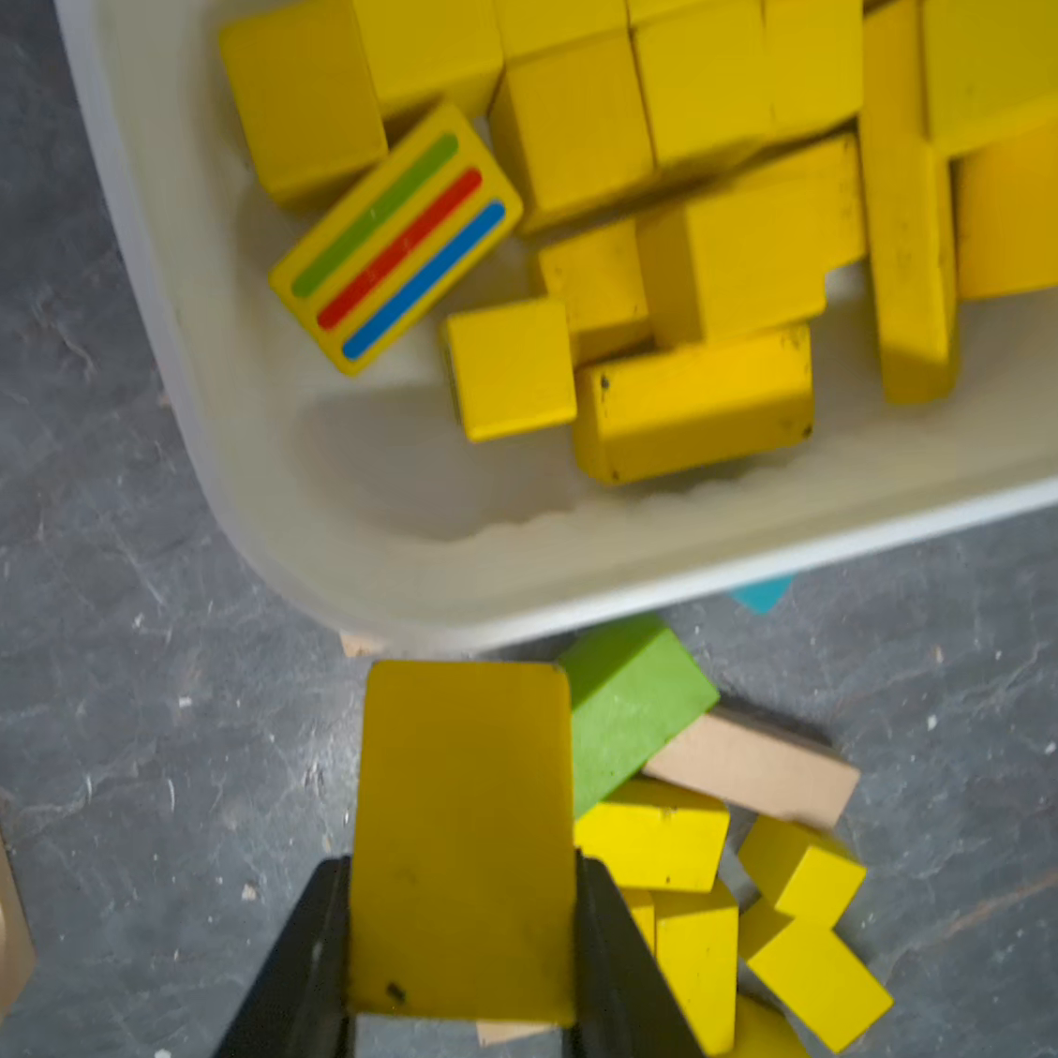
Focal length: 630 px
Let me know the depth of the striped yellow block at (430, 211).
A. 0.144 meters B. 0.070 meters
A.

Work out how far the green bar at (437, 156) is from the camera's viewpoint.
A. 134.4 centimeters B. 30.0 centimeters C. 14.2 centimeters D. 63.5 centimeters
C.

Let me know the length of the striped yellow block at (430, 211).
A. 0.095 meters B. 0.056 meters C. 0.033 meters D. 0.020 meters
B.

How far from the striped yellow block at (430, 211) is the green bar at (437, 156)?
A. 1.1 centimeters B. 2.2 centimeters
A.

